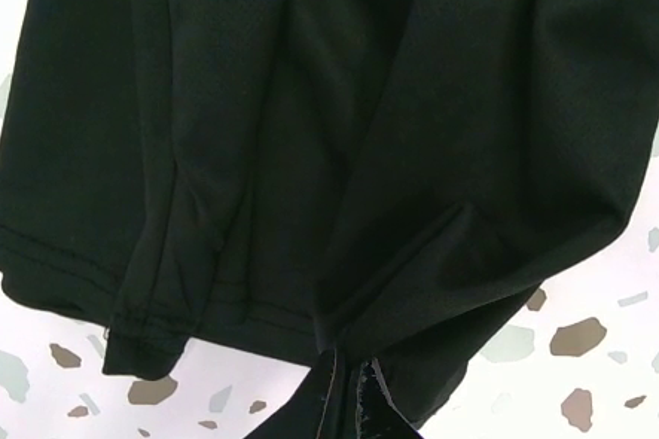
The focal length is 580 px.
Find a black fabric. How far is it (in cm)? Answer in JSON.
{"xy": [304, 130], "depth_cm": 17.6}
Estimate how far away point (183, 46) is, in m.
0.154
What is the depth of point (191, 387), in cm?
22.0
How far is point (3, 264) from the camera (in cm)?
18.5
